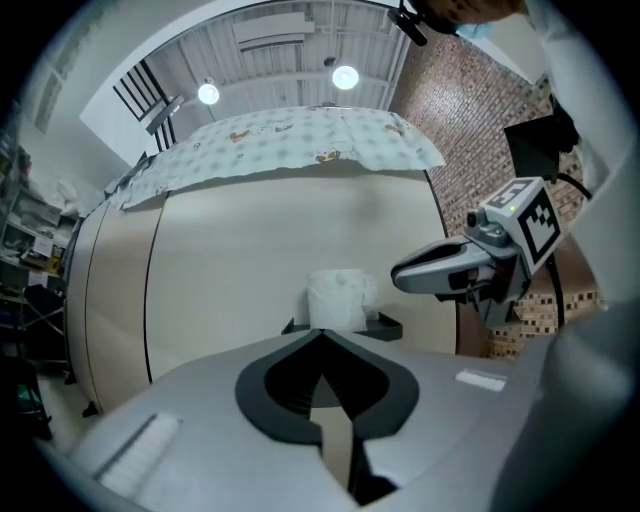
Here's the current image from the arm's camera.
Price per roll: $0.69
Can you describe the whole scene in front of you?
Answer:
A pale tabletop with a white paper roll on it stretches out ahead, and a patterned light cloth hangs or lies along its far edge. A second gripper with black-and-white square markers is on the right, next to a person in light clothing. Two round lights hang from the ceiling, and cluttered shelves stand on the left.
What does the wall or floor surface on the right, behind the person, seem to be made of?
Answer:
Brick or brick-like tiles
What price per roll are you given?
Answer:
$0.69
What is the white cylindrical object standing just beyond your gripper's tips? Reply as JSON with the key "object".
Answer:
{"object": "paper roll"}
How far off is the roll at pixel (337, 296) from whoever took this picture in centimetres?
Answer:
The depth is 20.9 centimetres.
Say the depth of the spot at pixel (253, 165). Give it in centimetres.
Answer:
About 37.9 centimetres from the camera.
